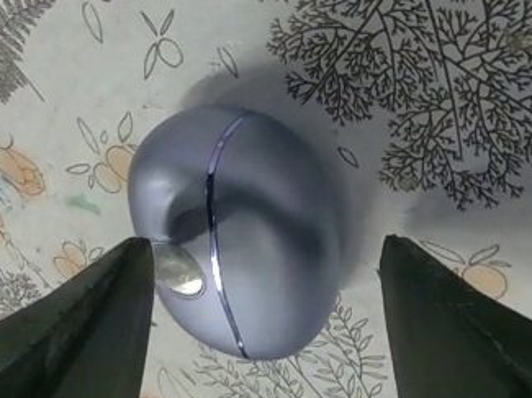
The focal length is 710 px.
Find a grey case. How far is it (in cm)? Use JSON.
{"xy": [241, 231], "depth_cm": 14.6}
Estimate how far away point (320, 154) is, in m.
0.16
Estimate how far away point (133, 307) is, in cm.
12.4
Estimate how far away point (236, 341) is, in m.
0.16
